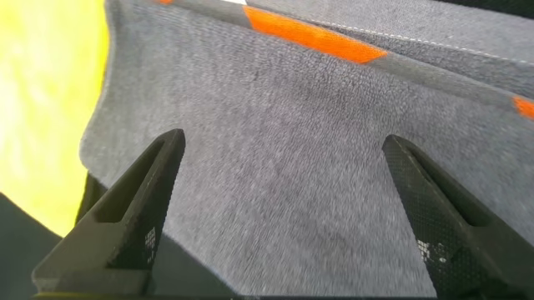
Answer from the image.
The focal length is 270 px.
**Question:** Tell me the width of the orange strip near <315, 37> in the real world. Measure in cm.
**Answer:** 1.2 cm

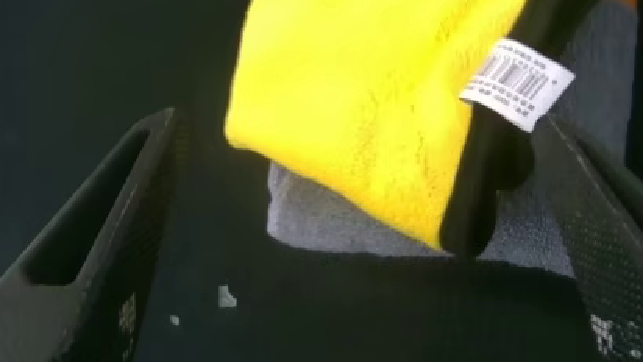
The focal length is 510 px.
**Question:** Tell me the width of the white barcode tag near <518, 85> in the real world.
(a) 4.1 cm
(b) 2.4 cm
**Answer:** b

